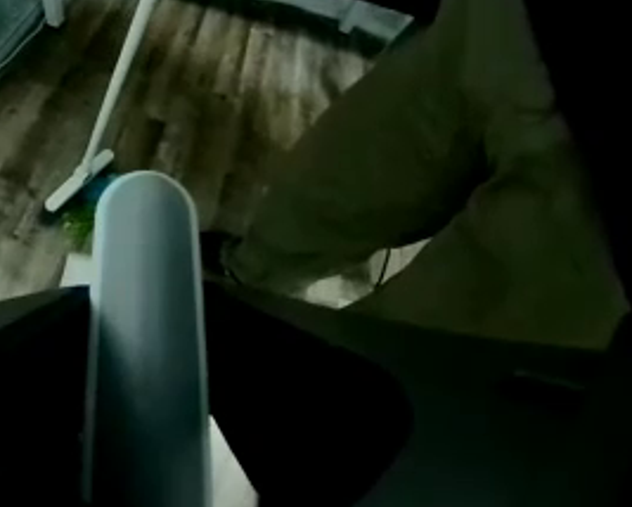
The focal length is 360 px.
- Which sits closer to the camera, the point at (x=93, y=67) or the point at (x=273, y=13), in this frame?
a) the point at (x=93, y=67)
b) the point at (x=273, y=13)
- a
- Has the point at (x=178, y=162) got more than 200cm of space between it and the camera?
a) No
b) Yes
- a
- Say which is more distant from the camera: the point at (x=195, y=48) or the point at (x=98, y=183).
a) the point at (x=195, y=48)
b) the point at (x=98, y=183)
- a
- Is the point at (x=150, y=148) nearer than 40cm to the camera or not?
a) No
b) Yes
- a
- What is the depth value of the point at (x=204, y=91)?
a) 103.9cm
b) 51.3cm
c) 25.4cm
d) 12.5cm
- a
